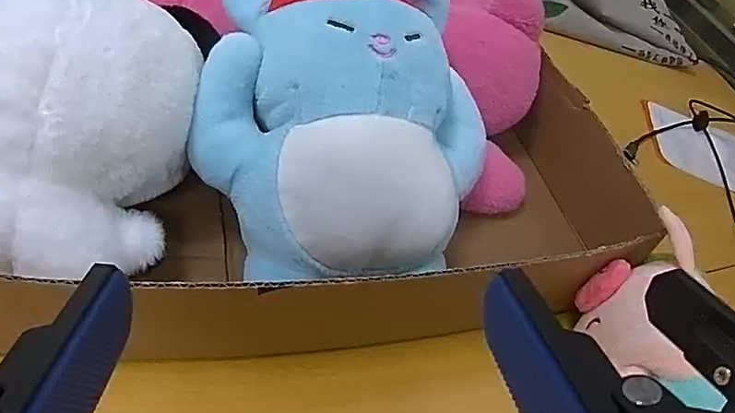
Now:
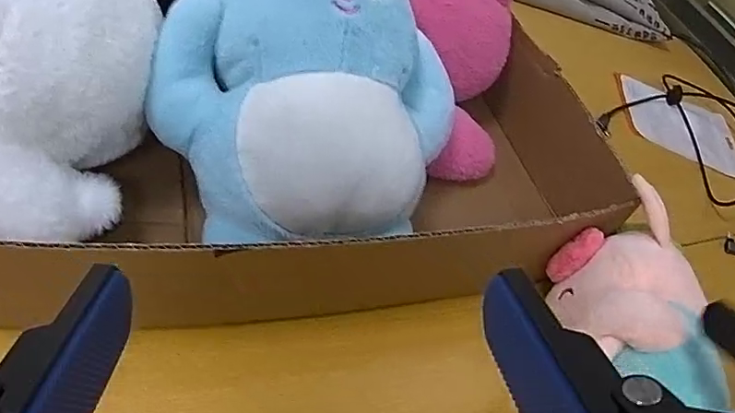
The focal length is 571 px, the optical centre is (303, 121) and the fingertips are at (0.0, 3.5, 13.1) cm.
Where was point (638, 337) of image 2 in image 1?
[663, 366]
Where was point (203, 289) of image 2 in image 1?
[244, 323]
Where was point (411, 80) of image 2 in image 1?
[445, 119]
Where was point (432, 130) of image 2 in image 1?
[466, 167]
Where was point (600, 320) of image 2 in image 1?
[627, 350]
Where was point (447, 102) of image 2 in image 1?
[479, 138]
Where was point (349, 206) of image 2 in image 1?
[386, 242]
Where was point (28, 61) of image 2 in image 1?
[75, 105]
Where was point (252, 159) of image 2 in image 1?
[292, 199]
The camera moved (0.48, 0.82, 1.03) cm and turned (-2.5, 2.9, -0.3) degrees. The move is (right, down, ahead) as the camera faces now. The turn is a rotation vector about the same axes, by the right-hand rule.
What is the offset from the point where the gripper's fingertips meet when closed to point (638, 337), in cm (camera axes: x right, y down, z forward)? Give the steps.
Match in image 1: (663, 366)
Lens distortion: too large to triangulate
Depth by eye ≈ 23.7 cm
Right of the camera ≈ 16.8 cm
Down from the camera ≈ 10.9 cm
Offset = (right, down, depth) − fingertips = (16.8, 10.9, 23.7) − (0.0, 3.5, 13.1) = (16.8, 7.4, 10.6) cm
Between the fingers? no
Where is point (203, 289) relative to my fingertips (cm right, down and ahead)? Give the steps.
Match in image 1: (244, 323)
Lens distortion: too large to triangulate
Depth by eye ≈ 25.3 cm
Right of the camera ≈ -4.6 cm
Down from the camera ≈ 7.8 cm
Offset = (right, down, depth) − fingertips = (-4.6, 7.8, 25.3) − (0.0, 3.5, 13.1) = (-4.6, 4.3, 12.2) cm
Between the fingers? no
